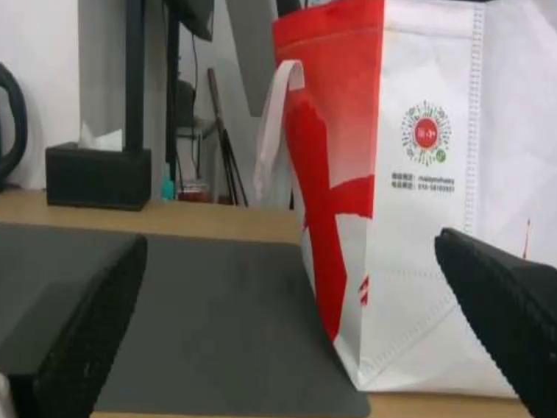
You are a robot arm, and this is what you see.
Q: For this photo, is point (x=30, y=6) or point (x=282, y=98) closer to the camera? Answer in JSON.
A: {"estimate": "point (x=282, y=98)"}
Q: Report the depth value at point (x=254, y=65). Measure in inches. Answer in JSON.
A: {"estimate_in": 74.4}
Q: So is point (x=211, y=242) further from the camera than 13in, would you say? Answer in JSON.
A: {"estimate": true}
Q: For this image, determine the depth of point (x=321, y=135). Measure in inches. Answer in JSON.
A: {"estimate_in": 14.6}
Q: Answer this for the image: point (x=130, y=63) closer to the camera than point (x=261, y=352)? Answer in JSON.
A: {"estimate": false}
